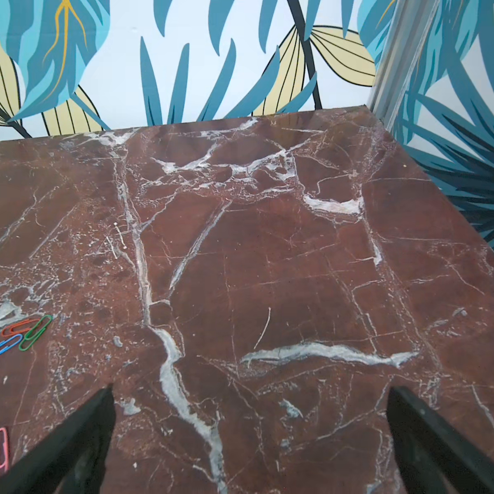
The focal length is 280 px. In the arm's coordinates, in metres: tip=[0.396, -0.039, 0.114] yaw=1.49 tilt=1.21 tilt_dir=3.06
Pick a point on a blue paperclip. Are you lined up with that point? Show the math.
Blue paperclip: at (14, 338)
Spot straight below the gripper: (249, 452)
Error right in the picture ≈ -0.181 m
Error up in the picture ≈ 0.065 m
Picture right, in the arm's axes = (cos(yaw), sin(yaw)) = (cos(1.49), sin(1.49)) = (0.081, 0.997)
Picture up, in the arm's axes = (-sin(yaw), cos(yaw)) = (-0.997, 0.081)
Move = error right × picture right + error up × picture up = -0.181 × (0.081, 0.997) + 0.065 × (-0.997, 0.081) = (-0.079, -0.175) m
Goal = tip + move = (0.396, -0.039) + (-0.079, -0.175) = (0.317, -0.214) m
Length of the move = √((-0.079)² + (-0.175)²) = 0.192 m
Lined up (within 0.02 m)? 0.192 ≥ 0.02, so no
